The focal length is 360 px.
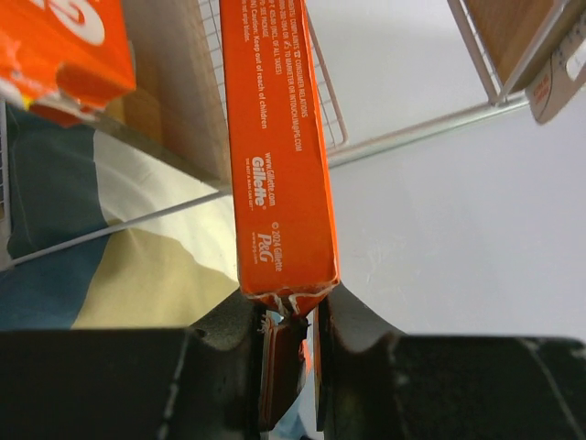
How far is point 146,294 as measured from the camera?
233 mm

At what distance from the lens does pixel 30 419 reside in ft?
0.098

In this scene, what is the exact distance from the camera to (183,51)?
0.184 metres

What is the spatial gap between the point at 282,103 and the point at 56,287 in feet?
0.594

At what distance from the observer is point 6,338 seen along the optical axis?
3.4 cm

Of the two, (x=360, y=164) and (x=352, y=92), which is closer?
(x=352, y=92)

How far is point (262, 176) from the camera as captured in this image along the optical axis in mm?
88

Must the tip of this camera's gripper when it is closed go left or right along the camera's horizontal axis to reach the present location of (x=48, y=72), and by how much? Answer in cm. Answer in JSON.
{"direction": "left", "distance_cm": 4.5}

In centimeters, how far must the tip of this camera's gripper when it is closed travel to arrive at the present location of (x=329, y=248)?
6.7

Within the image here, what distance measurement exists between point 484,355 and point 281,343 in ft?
0.268

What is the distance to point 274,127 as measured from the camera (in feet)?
0.296

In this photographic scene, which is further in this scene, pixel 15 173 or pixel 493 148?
pixel 493 148

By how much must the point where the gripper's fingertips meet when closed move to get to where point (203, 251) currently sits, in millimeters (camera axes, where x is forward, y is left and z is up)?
(160, 80, -7)

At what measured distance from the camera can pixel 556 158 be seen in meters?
0.696

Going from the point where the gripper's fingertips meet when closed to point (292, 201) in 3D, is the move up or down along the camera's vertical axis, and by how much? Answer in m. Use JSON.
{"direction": "up", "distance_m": 0.023}

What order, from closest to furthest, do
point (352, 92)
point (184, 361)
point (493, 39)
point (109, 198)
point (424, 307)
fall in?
point (184, 361), point (493, 39), point (109, 198), point (352, 92), point (424, 307)

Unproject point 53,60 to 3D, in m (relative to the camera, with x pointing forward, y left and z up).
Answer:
(0.066, 0.046, 0.030)

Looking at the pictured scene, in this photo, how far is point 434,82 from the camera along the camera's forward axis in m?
0.643

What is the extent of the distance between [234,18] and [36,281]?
0.186 metres

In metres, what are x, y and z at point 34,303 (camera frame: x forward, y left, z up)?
(0.188, 0.140, -0.044)

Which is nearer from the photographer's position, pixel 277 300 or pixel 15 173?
pixel 277 300

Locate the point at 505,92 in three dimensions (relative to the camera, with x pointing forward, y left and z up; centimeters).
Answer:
(17.9, -10.5, 6.5)

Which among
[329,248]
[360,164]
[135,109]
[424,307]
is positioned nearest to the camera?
[329,248]

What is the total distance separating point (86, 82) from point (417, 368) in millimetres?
83

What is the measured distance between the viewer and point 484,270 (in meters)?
0.687

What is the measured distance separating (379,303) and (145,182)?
567 mm

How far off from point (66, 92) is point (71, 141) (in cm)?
22.5
